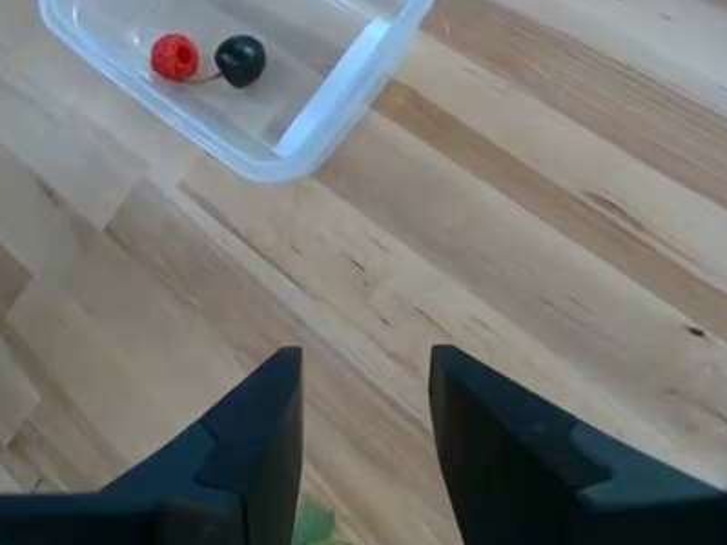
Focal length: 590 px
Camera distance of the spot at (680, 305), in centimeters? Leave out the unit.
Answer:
24.9
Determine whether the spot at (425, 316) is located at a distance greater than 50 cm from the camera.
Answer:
No.
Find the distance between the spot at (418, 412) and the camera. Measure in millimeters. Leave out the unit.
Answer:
263
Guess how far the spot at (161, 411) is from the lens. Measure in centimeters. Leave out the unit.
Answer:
28.7
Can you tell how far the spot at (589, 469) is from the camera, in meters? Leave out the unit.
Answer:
0.065
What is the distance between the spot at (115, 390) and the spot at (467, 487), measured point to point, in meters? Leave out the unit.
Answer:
0.252
